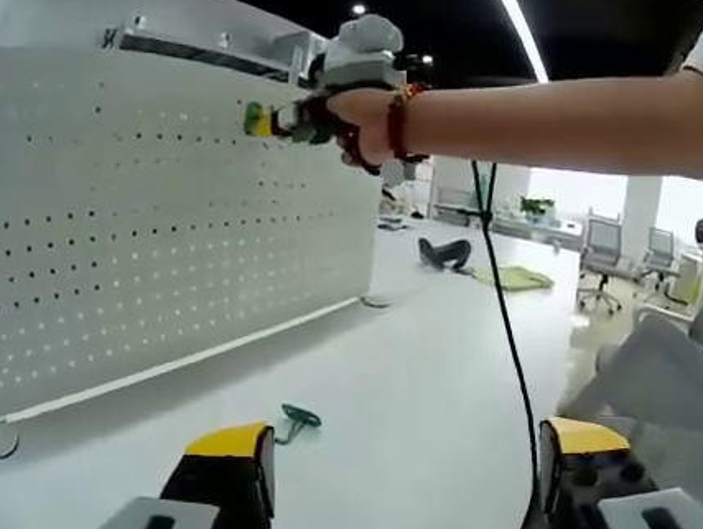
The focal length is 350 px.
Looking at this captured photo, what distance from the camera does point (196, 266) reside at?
409 mm

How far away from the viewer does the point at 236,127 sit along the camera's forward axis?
400 millimetres

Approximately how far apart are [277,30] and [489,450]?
3.790 m

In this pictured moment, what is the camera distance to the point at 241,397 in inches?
14.71

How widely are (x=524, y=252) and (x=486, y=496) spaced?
55.44 inches

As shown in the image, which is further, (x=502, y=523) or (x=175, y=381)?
(x=175, y=381)

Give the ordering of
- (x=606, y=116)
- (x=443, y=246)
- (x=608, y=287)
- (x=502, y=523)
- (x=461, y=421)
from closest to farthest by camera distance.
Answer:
1. (x=606, y=116)
2. (x=502, y=523)
3. (x=461, y=421)
4. (x=443, y=246)
5. (x=608, y=287)

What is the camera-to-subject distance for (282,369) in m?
0.442

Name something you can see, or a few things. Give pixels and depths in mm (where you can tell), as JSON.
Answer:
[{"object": "white table", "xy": [394, 356], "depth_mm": 503}, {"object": "black cable", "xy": [498, 284]}]

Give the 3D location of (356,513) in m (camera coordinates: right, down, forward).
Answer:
(-0.004, 0.204, 0.235)

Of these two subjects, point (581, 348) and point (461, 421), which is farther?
point (581, 348)

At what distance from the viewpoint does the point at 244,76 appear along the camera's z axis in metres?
0.382

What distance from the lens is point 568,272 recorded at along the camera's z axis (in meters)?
1.173

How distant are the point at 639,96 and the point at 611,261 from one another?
13.006ft

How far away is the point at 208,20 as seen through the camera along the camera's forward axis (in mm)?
2313

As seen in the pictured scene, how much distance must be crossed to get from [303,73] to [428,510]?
3134 millimetres

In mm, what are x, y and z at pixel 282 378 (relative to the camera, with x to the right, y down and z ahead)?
(-91, 144, 425)

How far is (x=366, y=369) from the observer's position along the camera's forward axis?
46.2 cm
